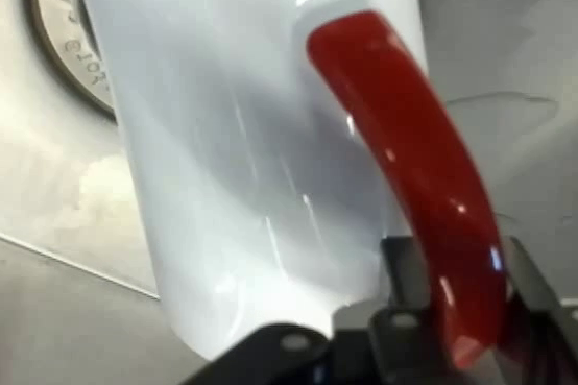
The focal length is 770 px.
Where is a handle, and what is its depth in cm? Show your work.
Pixel: (361, 61)
Endpoints: (397, 195), (471, 159)
Apparent size = sqrt((471 - 397)^2 + (195 - 159)^2) = 82 px
Actual size: about 1.5 cm
Distance from the camera = focal length * actual size / apparent size = 770 * 1.5 / 82 = 14.1 cm
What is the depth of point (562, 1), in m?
0.23
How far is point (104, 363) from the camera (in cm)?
31.8
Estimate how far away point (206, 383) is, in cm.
11.0
